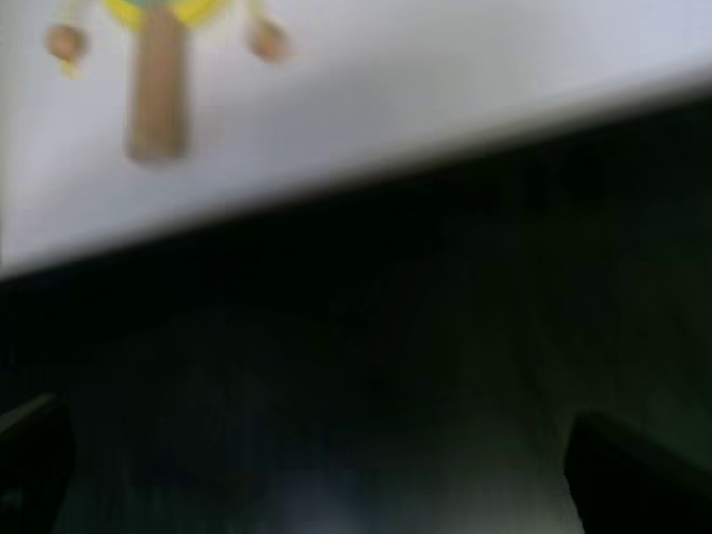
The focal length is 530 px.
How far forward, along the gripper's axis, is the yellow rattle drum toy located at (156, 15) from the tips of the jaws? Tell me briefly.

13.8 centimetres more.

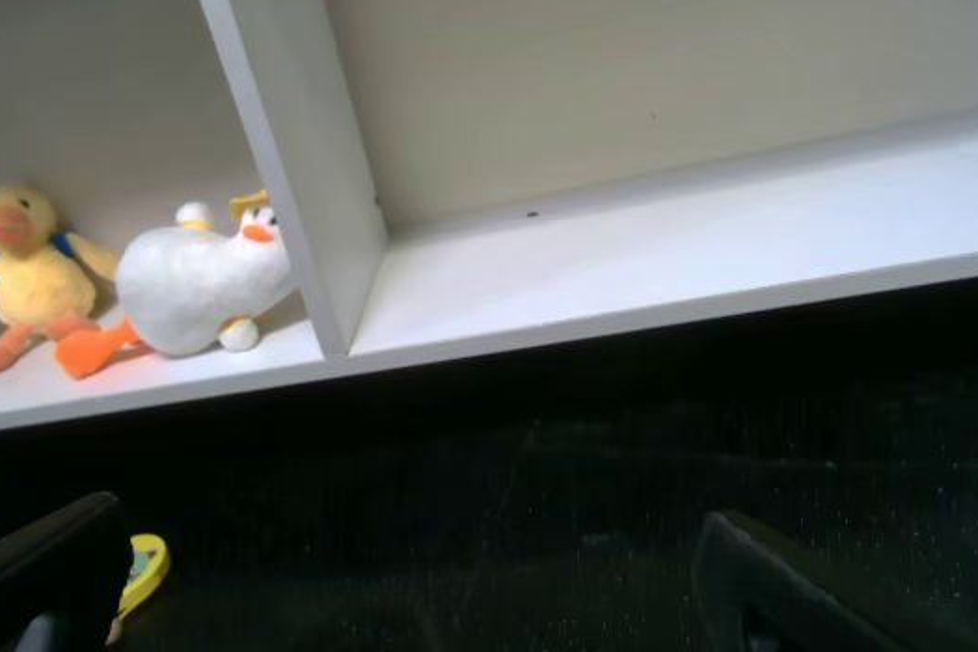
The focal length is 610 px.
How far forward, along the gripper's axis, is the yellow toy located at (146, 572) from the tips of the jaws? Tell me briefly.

14.5 centimetres more.

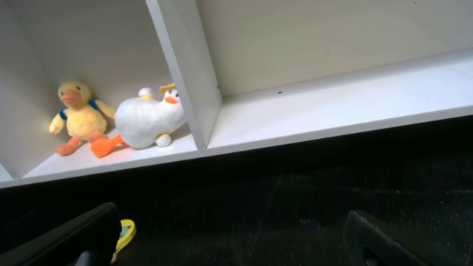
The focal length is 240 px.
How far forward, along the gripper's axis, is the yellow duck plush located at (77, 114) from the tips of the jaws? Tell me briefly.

31.7 centimetres more.

